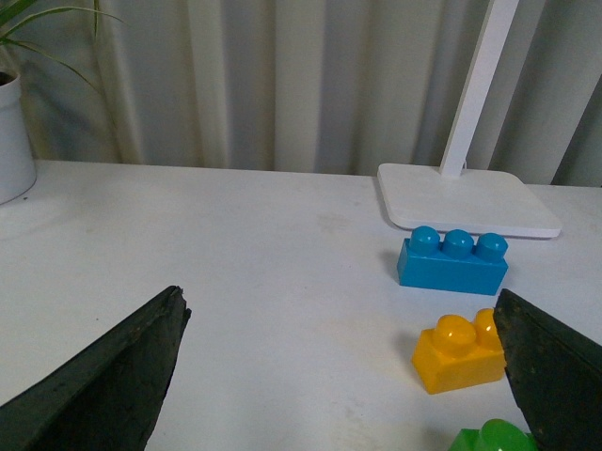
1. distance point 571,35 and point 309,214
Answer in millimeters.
approx. 458 millimeters
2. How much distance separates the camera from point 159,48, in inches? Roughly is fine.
approx. 22 inches
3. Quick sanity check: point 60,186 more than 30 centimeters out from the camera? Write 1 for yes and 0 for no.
1
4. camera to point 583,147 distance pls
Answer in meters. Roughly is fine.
approx. 0.62 meters
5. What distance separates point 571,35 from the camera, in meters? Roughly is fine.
approx. 0.53 meters
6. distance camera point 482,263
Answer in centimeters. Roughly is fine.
approx. 35 centimeters
